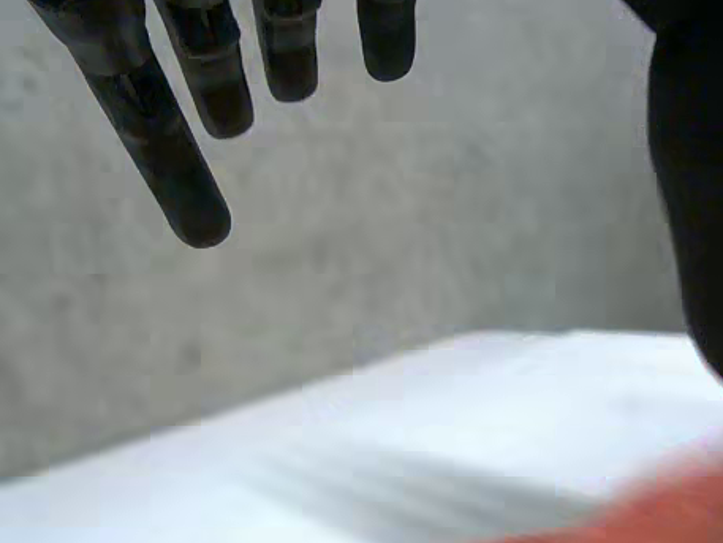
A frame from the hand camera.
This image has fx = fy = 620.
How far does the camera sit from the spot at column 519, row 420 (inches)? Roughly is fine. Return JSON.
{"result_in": 20}
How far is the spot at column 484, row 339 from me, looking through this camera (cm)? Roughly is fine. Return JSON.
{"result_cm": 85}
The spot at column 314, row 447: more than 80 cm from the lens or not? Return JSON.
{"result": false}
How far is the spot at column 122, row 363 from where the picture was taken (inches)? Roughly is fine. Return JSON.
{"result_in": 25}
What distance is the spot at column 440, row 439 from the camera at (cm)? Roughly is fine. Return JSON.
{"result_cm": 48}
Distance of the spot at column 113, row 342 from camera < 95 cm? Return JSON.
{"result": true}
